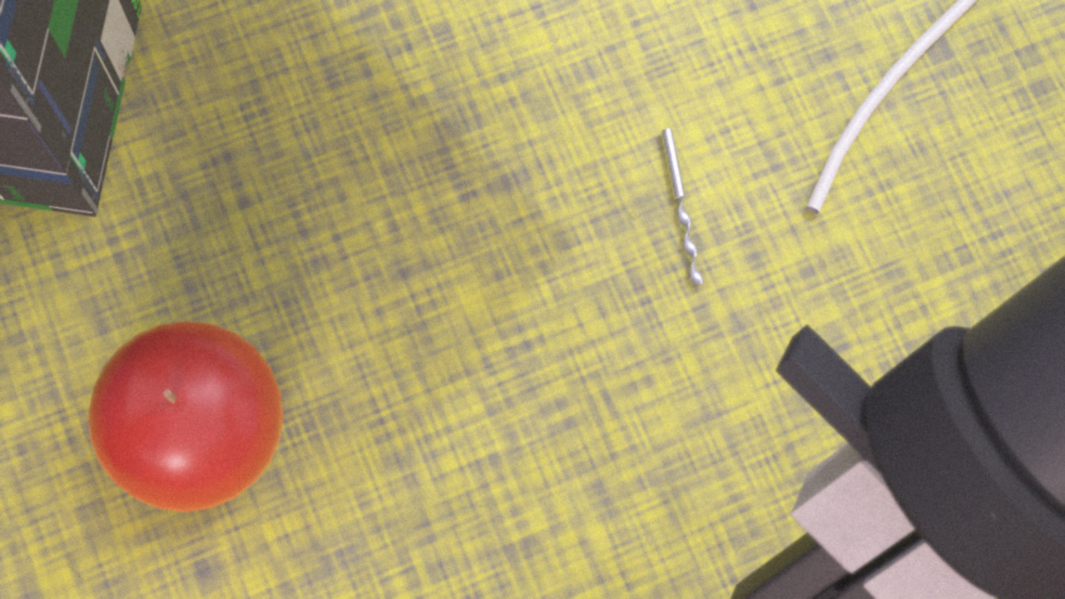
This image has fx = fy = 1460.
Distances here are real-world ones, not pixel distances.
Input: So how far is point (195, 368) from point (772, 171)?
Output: about 24.0 cm
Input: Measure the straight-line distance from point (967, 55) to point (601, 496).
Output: about 23.7 cm
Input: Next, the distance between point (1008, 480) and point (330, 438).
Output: about 29.0 cm
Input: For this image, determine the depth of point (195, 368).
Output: about 48.3 cm
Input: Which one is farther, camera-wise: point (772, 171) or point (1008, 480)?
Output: point (772, 171)
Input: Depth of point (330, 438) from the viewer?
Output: about 54.0 cm
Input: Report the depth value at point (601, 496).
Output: about 54.2 cm
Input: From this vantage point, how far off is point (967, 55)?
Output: about 59.9 cm
